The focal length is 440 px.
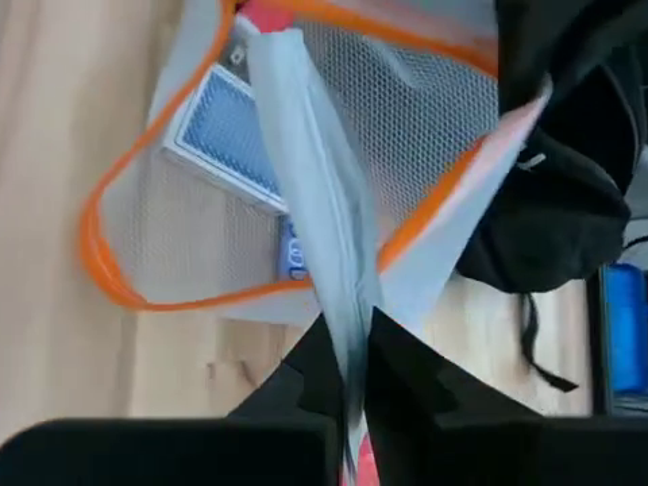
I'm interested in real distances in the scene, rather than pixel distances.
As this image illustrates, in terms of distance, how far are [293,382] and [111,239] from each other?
20.8cm

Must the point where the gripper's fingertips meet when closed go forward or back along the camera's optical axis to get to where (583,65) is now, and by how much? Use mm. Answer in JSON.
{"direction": "forward", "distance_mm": 89}

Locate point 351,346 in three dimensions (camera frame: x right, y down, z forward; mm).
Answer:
(6, 21, 89)

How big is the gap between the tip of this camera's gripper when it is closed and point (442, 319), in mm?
323

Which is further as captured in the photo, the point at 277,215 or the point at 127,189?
the point at 277,215

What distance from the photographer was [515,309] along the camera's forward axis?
490 millimetres

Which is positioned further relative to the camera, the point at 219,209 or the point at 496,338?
the point at 496,338

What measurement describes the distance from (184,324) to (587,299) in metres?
0.552

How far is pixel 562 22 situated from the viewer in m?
0.180

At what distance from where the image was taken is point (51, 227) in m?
0.221

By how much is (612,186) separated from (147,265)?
405 mm

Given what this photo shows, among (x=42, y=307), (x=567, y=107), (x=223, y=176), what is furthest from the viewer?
(x=567, y=107)

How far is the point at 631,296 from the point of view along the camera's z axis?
1565 millimetres

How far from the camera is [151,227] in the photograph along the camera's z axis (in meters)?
0.254

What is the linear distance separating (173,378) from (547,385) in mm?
447

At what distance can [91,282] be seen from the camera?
0.756ft

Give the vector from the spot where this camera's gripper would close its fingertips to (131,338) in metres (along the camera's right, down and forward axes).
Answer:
(-0.114, 0.034, 0.131)

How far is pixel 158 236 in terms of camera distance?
0.838 feet

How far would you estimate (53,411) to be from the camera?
214 mm

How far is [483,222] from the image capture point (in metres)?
0.385

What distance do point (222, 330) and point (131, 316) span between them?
0.057 m

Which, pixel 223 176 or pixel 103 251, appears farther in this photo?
pixel 223 176

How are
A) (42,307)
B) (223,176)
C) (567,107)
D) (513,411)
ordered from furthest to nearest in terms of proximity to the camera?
(567,107) > (223,176) > (42,307) > (513,411)

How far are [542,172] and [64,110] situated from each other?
1.271ft

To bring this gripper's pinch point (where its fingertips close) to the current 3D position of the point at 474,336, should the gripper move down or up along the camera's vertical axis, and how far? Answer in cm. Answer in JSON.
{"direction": "down", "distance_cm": 7.4}

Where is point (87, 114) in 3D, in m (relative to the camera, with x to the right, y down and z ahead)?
(-0.132, -0.072, 0.237)

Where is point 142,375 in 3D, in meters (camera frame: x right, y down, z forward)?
(-0.103, 0.075, 0.242)
